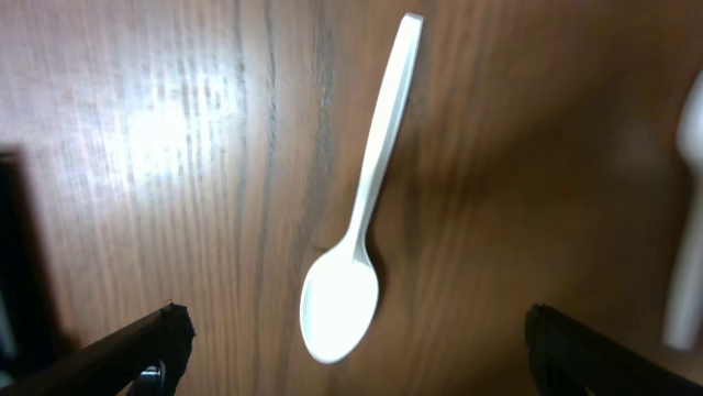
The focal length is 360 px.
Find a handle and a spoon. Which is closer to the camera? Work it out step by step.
Handle: at (403, 53), depth ~ 15.7 cm
Spoon: at (341, 286), depth ~ 19.1 cm
Compare the depths: 15.7 < 19.1
Closer to the camera: handle
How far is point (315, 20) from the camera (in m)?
0.154
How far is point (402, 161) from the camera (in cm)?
17.4
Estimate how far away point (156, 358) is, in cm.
8.2
